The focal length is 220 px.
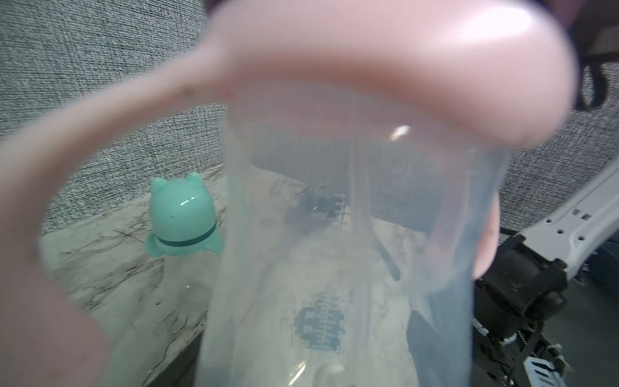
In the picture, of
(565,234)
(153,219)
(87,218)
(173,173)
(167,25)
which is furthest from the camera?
(173,173)

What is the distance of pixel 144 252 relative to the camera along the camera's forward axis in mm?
376

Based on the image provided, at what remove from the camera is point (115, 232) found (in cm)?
40.5

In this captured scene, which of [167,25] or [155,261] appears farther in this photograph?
[167,25]

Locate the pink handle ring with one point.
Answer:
(122, 100)

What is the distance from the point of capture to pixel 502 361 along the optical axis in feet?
0.986

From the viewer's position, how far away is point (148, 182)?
0.542m

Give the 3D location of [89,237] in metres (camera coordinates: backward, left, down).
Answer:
(-0.389, 0.410, 0.068)

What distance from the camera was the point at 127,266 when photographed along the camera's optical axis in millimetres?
347

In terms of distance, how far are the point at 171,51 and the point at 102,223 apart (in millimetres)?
396

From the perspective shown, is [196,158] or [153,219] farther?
[196,158]

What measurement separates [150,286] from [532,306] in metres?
0.529

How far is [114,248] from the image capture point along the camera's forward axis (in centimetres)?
37.5

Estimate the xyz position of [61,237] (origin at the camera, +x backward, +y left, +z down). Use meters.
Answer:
(-0.379, 0.448, 0.066)

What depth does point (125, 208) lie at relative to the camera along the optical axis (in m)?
0.463

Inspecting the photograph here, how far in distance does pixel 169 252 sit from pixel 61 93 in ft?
1.269

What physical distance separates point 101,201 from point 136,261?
0.695 ft

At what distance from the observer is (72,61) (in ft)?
1.259
